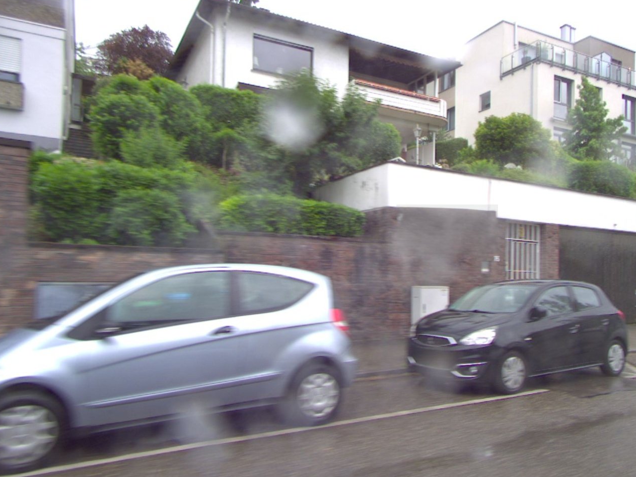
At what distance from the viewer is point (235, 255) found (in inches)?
361

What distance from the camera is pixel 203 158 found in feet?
52.8

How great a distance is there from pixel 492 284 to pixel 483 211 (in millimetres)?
1748

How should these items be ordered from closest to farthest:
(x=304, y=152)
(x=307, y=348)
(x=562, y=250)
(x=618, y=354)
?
1. (x=307, y=348)
2. (x=618, y=354)
3. (x=304, y=152)
4. (x=562, y=250)

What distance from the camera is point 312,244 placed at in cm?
992

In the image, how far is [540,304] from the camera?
25.2 ft

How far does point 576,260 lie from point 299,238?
892 centimetres

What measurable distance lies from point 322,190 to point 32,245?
7.60 metres

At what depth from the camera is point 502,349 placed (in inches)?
248

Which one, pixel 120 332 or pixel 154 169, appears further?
pixel 154 169

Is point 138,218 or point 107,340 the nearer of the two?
point 107,340

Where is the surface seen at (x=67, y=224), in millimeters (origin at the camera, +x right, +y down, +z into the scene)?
(-4362, -224, 8657)

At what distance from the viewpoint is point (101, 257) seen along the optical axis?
796 cm

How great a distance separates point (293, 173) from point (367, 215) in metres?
2.76

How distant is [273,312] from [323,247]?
17.2 ft

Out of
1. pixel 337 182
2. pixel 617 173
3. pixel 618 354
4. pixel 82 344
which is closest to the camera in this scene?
pixel 82 344

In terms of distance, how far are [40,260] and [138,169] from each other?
2539 millimetres

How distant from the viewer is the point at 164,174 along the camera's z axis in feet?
31.7

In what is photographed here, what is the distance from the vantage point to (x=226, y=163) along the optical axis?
15881mm

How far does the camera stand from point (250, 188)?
12174mm

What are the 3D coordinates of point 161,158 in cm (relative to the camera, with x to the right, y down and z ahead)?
(-353, -172, 1133)

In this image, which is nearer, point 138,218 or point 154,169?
point 138,218

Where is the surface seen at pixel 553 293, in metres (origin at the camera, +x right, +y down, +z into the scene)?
(3.58, 0.82, 7.51)
